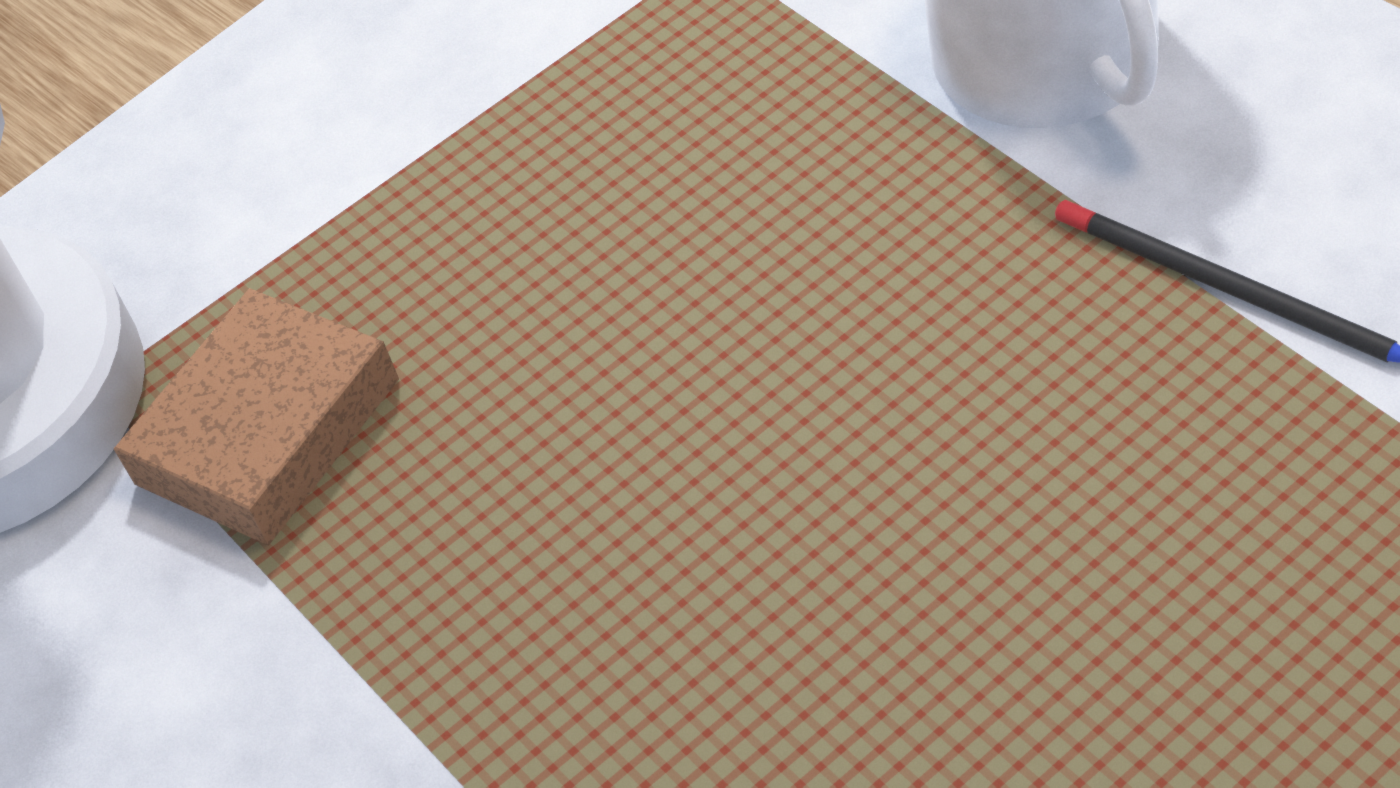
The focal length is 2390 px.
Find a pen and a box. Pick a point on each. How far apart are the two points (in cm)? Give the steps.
Pen: pixel (1230, 282), depth ≈ 86.5 cm
Box: pixel (258, 415), depth ≈ 87.6 cm
Difference in the image plane ≈ 35.7 cm
Depth difference = 87.6 - 86.5 = 1.1 cm
Total distance = √(difference in the image plane² + depth difference²) = √(35.7² + 1.1²) = 35.7 cm
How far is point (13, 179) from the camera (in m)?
2.007
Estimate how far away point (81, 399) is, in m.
0.883
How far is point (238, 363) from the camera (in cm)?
89.3
